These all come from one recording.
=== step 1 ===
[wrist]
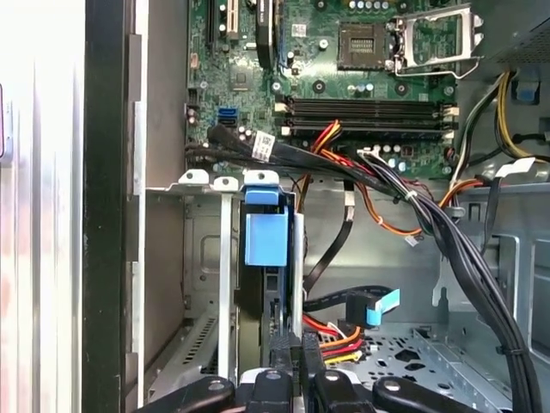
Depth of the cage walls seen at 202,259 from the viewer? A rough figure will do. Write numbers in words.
thirty-three centimetres
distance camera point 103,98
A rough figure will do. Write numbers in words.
fifteen centimetres
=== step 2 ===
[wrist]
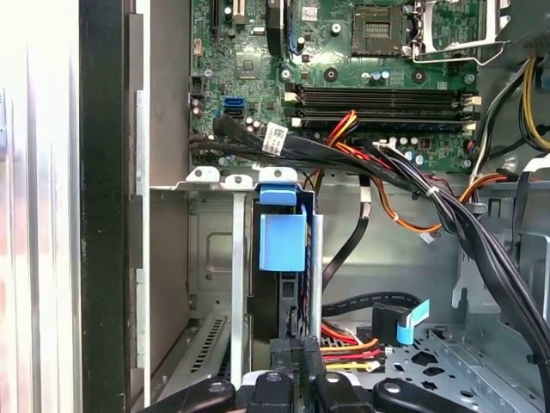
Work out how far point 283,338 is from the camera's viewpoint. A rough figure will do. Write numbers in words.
sixteen centimetres
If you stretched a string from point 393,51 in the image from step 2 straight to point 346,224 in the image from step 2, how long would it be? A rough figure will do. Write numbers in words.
fifteen centimetres
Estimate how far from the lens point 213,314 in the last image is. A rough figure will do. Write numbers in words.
thirty centimetres
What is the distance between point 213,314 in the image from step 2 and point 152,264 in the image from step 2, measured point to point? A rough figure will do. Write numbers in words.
eleven centimetres
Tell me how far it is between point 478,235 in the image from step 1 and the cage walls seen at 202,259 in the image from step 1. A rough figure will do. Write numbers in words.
twenty-four centimetres
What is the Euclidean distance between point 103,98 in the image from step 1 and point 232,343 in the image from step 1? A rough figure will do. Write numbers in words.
fourteen centimetres
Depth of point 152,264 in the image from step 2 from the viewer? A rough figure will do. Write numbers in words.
twenty-one centimetres
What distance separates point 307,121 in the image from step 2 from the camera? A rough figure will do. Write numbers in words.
twenty-six centimetres
